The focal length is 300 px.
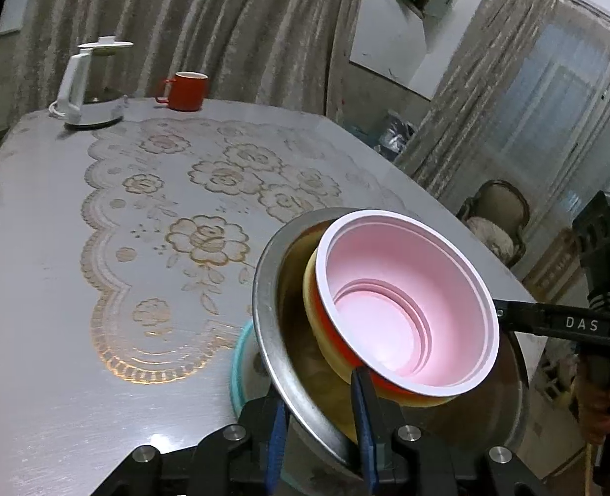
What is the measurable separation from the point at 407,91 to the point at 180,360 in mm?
3209

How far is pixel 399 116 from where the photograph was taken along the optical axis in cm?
266.4

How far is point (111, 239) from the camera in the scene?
0.267m

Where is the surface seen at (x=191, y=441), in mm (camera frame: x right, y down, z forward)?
(-77, 123, 158)

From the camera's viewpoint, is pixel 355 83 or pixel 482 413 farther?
pixel 355 83

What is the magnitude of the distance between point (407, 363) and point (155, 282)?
21.8cm

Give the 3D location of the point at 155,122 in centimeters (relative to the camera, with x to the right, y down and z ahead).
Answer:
(-30.7, -26.9, 53.3)

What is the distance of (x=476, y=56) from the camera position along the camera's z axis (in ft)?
6.278

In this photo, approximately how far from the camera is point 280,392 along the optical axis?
0.096 m

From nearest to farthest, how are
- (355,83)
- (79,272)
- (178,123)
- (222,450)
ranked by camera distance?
(222,450) < (79,272) < (178,123) < (355,83)

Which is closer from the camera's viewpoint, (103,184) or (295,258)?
(295,258)

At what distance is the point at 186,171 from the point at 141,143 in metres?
0.130

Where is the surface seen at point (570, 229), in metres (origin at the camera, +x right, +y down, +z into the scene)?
(2.009, -0.245, 1.651)

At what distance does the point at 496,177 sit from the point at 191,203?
2.537 m

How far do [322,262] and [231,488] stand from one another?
0.327 ft

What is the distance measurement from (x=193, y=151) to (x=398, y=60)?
273.4 centimetres

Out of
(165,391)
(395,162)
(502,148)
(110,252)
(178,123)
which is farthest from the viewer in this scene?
(395,162)

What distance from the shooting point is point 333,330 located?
12.0 cm

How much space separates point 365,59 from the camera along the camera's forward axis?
2254 mm

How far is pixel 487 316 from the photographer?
15.5 cm

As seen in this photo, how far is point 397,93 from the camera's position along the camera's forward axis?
2662mm

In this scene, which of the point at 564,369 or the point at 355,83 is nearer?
the point at 564,369

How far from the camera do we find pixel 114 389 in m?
0.163
